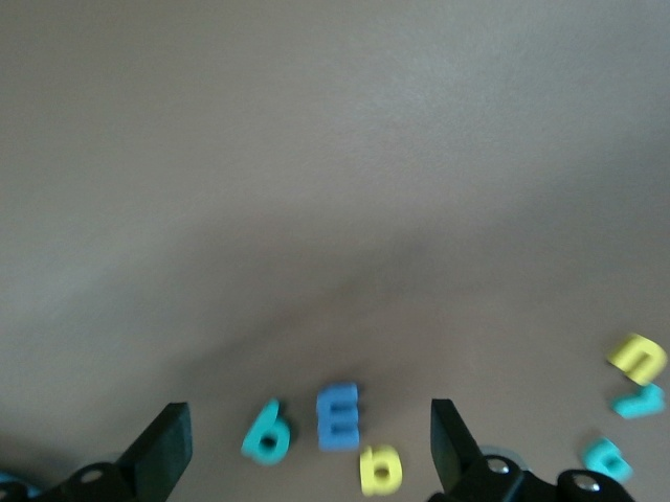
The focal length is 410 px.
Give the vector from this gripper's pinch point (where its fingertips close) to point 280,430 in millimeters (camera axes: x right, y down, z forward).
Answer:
(-24, 39, 70)

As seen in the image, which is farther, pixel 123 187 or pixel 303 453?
pixel 303 453

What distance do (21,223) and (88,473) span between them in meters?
0.173

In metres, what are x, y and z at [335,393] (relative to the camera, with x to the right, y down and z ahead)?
(-0.002, 0.079, 0.233)

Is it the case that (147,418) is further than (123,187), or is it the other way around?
(147,418)

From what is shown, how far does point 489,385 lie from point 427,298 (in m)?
0.066

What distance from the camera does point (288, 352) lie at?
0.233m

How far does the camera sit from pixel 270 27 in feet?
0.671

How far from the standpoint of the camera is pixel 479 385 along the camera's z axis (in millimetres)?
240

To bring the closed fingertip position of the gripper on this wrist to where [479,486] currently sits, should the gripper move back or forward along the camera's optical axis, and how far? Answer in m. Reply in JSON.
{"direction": "back", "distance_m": 0.068}

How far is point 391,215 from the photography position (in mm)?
222

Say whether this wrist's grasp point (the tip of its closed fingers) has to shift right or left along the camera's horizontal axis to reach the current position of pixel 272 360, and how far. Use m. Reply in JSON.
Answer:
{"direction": "left", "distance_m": 0.028}

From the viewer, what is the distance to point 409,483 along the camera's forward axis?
0.249 m

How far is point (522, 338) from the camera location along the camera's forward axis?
0.236 meters

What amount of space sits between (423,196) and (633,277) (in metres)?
0.132

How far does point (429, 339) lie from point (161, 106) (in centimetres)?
19.3

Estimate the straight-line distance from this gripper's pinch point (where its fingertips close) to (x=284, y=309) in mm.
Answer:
75

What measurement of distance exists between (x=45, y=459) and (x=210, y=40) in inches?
10.13

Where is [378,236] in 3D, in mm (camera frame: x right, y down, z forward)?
(22, -10, 224)

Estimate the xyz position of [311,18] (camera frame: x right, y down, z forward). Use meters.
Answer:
(-0.014, -0.121, 0.205)

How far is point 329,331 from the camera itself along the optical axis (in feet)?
0.760

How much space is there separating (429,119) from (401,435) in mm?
183

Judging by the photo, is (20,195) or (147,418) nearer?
(20,195)

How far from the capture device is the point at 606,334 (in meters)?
0.237

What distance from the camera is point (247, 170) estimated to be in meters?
0.216
